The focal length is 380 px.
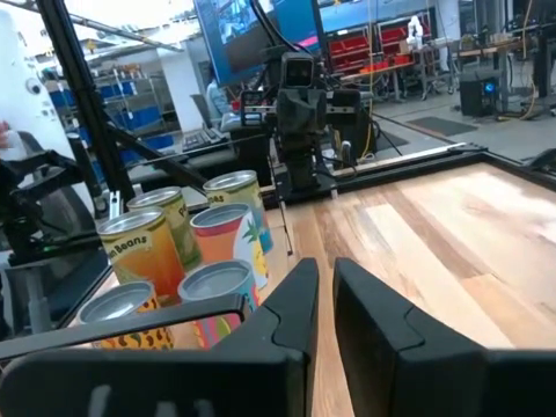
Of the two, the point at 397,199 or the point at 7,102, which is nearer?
the point at 397,199

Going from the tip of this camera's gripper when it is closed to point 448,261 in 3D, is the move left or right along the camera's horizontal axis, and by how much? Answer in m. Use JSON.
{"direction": "right", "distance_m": 0.188}

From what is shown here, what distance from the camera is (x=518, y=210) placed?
20.37 inches

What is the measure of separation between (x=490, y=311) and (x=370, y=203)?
345 mm

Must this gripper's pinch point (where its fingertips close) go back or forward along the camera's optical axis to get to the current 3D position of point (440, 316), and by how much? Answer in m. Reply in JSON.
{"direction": "forward", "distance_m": 0.244}

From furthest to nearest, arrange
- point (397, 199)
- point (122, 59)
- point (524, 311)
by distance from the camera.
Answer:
point (122, 59) → point (397, 199) → point (524, 311)

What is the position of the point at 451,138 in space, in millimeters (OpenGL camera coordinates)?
(1843, 745, -3914)

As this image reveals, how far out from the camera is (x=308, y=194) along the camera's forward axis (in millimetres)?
746

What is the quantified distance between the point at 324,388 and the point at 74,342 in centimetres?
19.4

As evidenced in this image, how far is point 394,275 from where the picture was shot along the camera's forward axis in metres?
0.44

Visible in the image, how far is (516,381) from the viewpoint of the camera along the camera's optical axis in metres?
0.04

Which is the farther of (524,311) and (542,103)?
(542,103)

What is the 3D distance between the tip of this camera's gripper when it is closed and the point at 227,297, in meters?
0.19

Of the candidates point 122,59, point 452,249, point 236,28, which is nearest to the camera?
point 452,249

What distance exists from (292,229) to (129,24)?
4466 mm

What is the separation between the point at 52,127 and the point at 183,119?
55.12 inches

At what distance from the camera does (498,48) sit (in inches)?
167.45

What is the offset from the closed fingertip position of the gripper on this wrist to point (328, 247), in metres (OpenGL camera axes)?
(0.059, -0.037, -0.434)

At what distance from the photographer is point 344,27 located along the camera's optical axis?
4875 millimetres

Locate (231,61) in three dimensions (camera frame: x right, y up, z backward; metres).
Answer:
(-0.174, 0.550, -1.414)

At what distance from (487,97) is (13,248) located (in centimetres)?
492.1

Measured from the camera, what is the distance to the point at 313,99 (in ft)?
1.77

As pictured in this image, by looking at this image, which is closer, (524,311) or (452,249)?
(524,311)

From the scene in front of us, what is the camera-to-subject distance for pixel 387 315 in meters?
0.07

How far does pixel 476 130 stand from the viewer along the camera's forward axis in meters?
4.01

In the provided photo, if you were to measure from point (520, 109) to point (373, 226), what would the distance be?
181.70 inches

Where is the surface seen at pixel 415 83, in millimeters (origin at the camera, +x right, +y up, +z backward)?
(1983, 1795, -5332)
